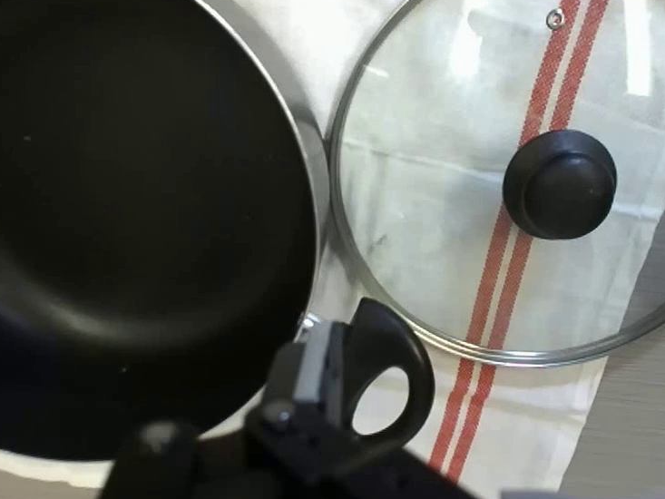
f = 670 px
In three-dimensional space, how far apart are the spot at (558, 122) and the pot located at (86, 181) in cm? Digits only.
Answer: 27
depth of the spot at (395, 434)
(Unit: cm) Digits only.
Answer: 31
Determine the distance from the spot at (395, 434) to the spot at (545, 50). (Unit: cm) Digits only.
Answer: 22
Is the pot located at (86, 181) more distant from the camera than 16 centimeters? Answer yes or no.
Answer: Yes
